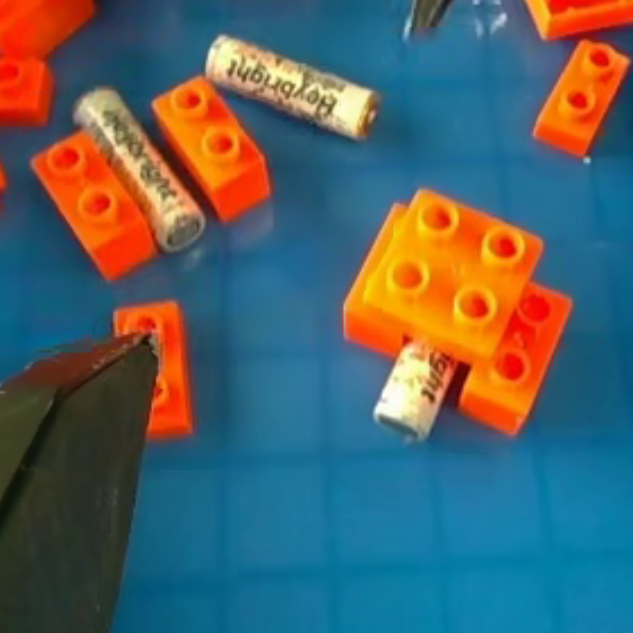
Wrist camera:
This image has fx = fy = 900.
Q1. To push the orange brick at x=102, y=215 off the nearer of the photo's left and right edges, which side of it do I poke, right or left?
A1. right

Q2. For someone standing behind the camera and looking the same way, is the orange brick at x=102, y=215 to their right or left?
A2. left

